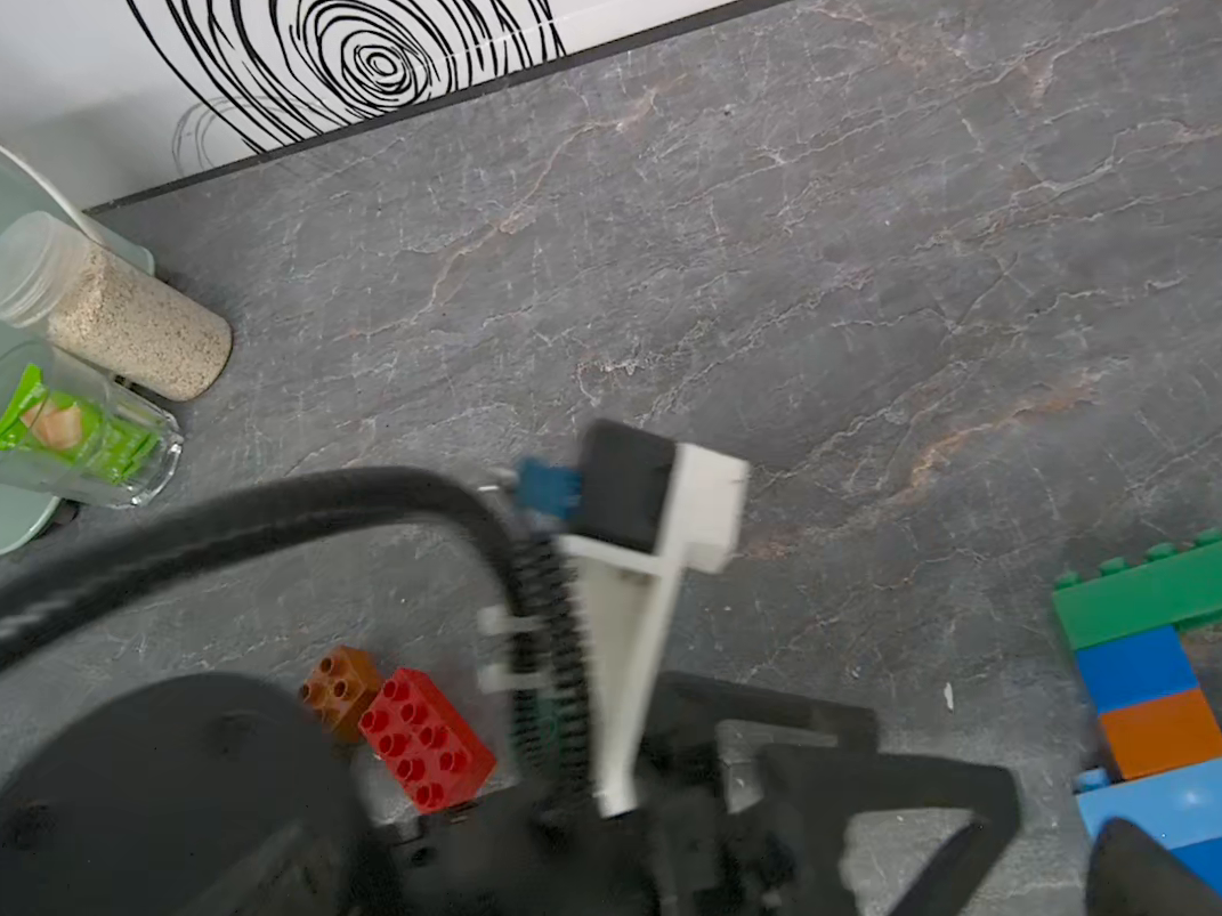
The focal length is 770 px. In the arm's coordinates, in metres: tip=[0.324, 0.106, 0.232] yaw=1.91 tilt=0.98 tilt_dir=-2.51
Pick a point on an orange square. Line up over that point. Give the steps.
Orange square: pixel (1162, 734)
Where the gripper would land: (947, 837)
Error right in the image ≈ 0.074 m
Error up in the image ≈ 0.028 m
Image right, in the arm's axes = (cos(yaw), sin(yaw)) = (cos(1.91), sin(1.91)) = (-0.333, 0.943)
Image up, in the arm's axes = (-sin(yaw), cos(yaw)) = (-0.943, -0.333)
Move = error right * image right + error up * image up = 0.074 * (-0.333, 0.943) + 0.028 * (-0.943, -0.333) = (-0.051, 0.060) m
Goal = tip + move = (0.324, 0.106) + (-0.051, 0.060) = (0.273, 0.166) m
Length of the move = sqrt((-0.051)^2 + 0.060^2) = 0.079 m
Lined up before the move (within 0.02 m)? 0.079 >= 0.02, so no
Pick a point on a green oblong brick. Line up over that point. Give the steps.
Green oblong brick: pixel (1207, 582)
Where the gripper would land: (947, 837)
Error right in the image ≈ 0.096 m
Error up in the image ≈ 0.072 m
Image right, in the arm's axes = (cos(yaw), sin(yaw)) = (cos(1.91), sin(1.91)) = (-0.333, 0.943)
Image up, in the arm's axes = (-sin(yaw), cos(yaw)) = (-0.943, -0.333)
Move = error right * image right + error up * image up = 0.096 * (-0.333, 0.943) + 0.072 * (-0.943, -0.333) = (-0.100, 0.067) m
Goal = tip + move = (0.324, 0.106) + (-0.100, 0.067) = (0.224, 0.173) m
Length of the move = sqrt((-0.100)^2 + 0.067^2) = 0.120 m
Lined up before the move (within 0.02 m)? 0.120 >= 0.02, so no
